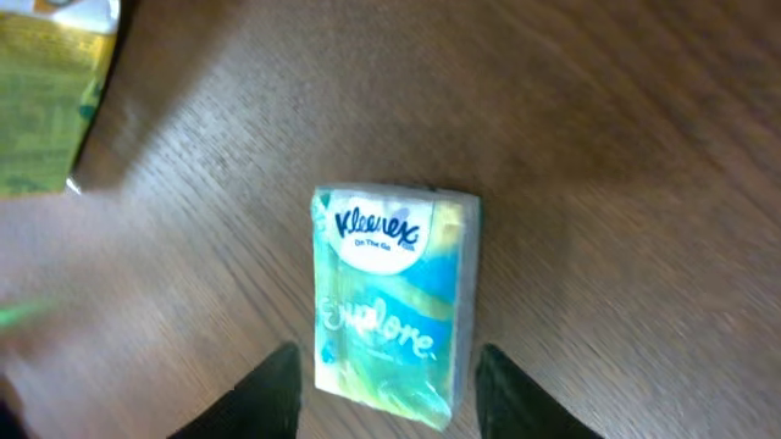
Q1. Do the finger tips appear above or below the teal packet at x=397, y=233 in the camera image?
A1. Below.

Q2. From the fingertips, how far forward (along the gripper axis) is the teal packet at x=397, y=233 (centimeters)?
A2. 3.0 centimeters.

